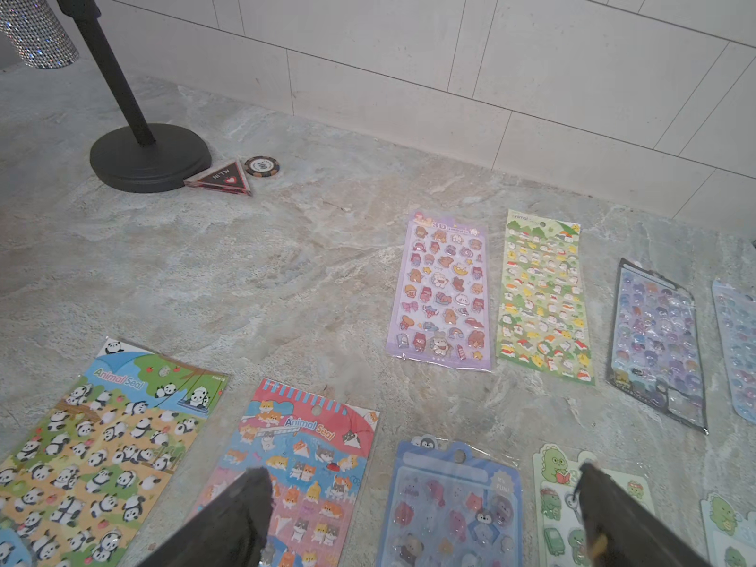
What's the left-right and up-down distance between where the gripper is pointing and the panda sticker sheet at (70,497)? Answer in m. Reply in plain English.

Shift it 0.214 m to the left and 0.098 m down.

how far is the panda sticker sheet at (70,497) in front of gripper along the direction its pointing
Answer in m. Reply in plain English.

Estimated 0.058 m.

